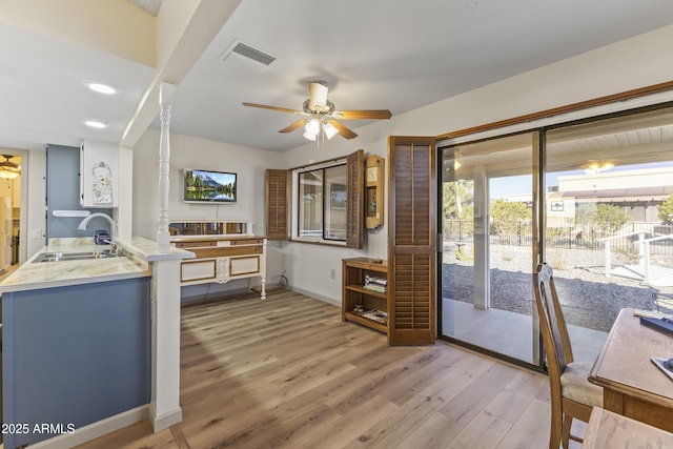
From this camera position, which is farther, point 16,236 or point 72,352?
point 16,236

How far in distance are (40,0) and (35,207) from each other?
360cm

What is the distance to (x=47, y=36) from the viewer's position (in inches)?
58.7

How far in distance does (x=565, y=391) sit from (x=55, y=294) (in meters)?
2.65

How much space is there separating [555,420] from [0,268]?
6.79 m

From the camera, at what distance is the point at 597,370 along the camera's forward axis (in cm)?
99

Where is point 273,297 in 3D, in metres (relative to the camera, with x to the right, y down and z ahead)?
(-0.99, 1.15, 4.63)

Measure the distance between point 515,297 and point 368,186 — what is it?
6.59ft

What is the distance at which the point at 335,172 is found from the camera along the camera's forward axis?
15.0ft

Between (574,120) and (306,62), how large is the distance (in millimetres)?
2098

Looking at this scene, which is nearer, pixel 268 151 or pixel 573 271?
pixel 573 271

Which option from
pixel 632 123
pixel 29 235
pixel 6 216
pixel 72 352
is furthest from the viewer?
pixel 6 216

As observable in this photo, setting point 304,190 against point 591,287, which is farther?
point 304,190

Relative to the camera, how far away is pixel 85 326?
65.4 inches

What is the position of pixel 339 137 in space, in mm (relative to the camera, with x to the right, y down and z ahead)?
(38, -1264, 4227)

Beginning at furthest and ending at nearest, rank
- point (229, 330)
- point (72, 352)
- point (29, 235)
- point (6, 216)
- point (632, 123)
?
1. point (6, 216)
2. point (29, 235)
3. point (229, 330)
4. point (632, 123)
5. point (72, 352)

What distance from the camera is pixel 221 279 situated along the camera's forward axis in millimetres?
4145

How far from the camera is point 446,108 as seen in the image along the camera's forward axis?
3006 millimetres

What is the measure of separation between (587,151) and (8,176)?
7.70m

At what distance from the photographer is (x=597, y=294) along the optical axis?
7.28 ft

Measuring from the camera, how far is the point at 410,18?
179cm

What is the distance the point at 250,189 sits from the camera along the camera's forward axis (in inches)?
198

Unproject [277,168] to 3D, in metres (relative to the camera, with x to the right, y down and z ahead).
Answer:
(-1.08, -1.01, 5.30)
